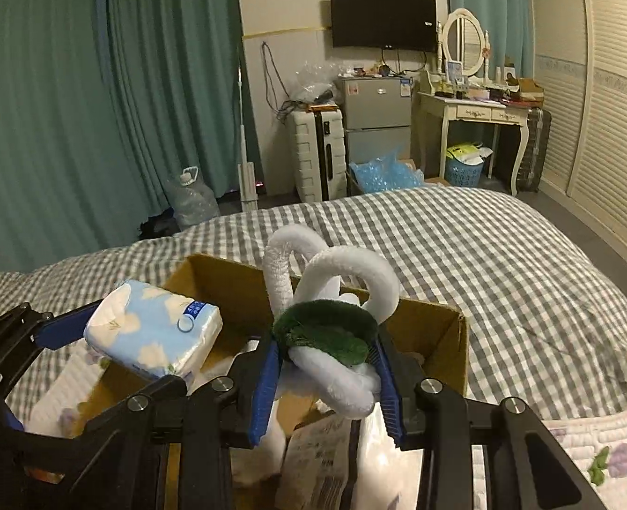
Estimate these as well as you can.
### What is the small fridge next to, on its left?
A pale upright suitcase

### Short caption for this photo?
Gripper holding a fuzzy white-and-green object in a bedroom

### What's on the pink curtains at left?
The curtains are teal, not pink, and look plain

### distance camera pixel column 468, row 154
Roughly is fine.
It's about 1663 mm away.

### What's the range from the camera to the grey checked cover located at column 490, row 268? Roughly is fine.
Its depth is about 321 mm.

